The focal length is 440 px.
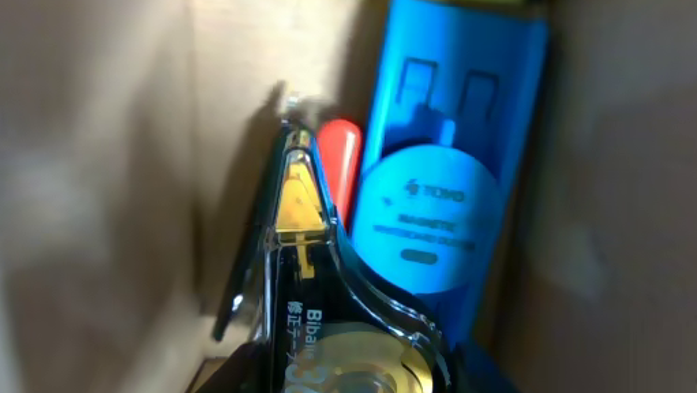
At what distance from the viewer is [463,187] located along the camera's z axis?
0.149 m

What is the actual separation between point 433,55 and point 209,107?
8.4cm

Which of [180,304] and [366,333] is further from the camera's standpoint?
[180,304]

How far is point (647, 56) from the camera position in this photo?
0.356 feet

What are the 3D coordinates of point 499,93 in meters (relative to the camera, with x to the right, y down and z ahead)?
(0.052, -0.036, 0.154)

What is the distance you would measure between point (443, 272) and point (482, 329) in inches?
2.11

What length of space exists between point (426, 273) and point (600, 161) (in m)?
0.066

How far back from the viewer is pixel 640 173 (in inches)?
4.29

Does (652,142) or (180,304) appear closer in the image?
(652,142)

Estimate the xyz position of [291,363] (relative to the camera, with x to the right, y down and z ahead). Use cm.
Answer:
(-1.1, 3.2, 8.3)

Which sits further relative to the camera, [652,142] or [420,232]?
[420,232]

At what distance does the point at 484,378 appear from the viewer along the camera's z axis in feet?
0.239

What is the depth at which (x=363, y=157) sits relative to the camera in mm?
152

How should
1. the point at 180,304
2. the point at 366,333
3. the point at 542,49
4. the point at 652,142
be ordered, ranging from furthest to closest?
the point at 180,304 → the point at 542,49 → the point at 652,142 → the point at 366,333

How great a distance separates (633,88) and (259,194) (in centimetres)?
12.4

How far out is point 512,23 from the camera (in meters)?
0.152

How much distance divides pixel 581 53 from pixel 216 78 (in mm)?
125

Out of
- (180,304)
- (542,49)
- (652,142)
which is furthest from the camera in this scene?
(180,304)

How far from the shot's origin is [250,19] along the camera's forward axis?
160 mm

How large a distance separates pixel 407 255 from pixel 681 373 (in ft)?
0.270

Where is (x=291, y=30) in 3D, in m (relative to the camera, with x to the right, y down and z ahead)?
(-0.021, -0.060, 0.161)

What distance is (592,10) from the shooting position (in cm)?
13.3

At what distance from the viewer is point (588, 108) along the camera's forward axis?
0.438 feet
